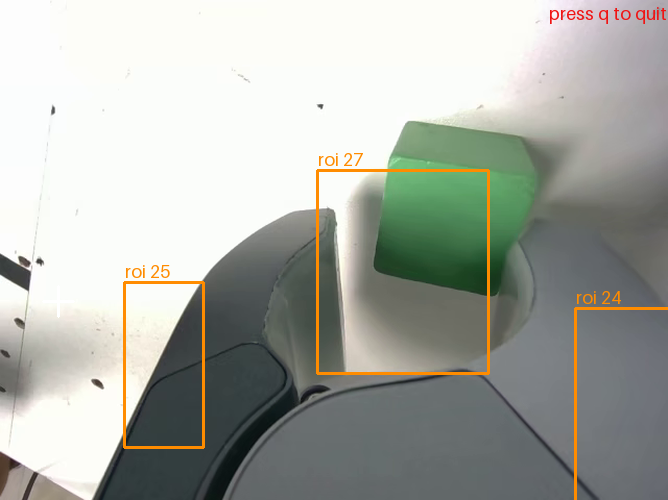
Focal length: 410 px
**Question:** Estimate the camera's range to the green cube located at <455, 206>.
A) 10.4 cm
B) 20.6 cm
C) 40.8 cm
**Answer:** A

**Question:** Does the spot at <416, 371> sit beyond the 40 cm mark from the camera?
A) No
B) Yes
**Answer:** A

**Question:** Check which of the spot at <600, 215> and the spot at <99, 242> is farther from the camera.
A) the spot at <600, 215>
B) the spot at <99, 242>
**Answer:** B

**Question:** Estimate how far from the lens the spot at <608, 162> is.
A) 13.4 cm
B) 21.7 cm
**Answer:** A

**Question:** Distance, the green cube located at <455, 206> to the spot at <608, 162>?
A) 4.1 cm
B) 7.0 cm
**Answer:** B

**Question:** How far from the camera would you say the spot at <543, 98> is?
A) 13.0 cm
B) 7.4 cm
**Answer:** A

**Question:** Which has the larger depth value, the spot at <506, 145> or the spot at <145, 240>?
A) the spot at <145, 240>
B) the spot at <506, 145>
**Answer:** A

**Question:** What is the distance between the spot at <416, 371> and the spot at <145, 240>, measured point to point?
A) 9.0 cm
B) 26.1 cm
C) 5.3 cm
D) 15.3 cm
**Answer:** D

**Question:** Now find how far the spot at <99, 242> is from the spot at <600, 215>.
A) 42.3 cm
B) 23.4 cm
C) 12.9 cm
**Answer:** B

